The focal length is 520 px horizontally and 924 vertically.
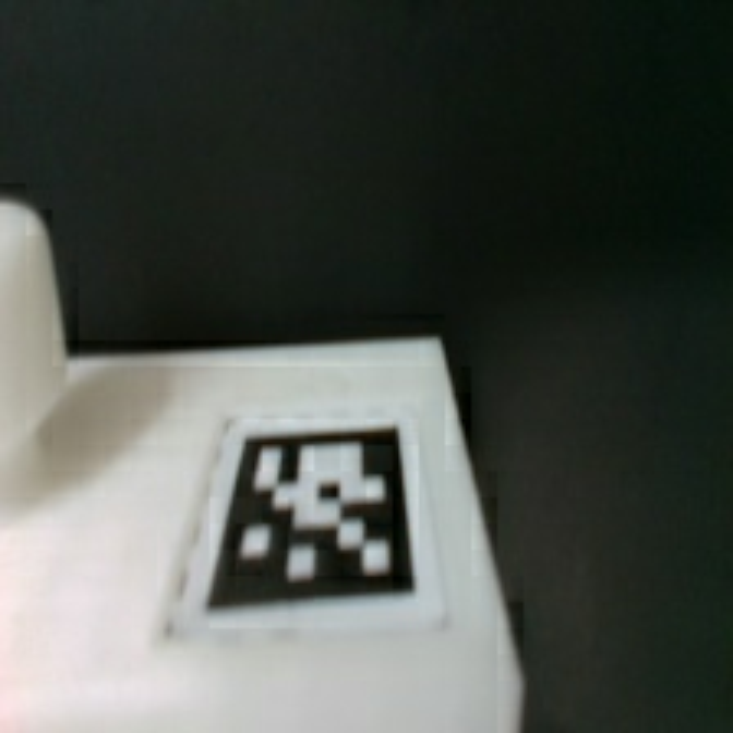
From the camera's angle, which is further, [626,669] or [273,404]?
[626,669]

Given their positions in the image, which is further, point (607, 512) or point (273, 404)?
point (607, 512)

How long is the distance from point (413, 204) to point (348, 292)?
0.53 inches

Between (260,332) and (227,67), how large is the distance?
0.02 m

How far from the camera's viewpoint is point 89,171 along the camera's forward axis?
0.08 meters

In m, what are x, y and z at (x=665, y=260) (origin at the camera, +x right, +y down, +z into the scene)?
(0.049, -0.009, 0.086)

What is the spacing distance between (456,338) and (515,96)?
2.4 centimetres

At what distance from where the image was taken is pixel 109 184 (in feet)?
0.27

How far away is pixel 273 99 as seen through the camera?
7.9 centimetres

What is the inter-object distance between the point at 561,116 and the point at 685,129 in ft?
0.07

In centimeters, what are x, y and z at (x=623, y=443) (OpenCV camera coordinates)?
(4.5, 0.8, 9.3)

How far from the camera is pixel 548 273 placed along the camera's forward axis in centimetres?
8.6

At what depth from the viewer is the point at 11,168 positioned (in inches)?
3.15

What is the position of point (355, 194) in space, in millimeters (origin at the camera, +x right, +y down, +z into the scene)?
(-3, -15, 82)

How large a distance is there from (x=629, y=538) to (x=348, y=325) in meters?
0.06

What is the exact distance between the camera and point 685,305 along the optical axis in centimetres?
8.8

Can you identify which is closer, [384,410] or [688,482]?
[384,410]

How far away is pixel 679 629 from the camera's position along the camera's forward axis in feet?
0.33

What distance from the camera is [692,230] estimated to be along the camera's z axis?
0.09m

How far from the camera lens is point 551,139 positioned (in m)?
0.08
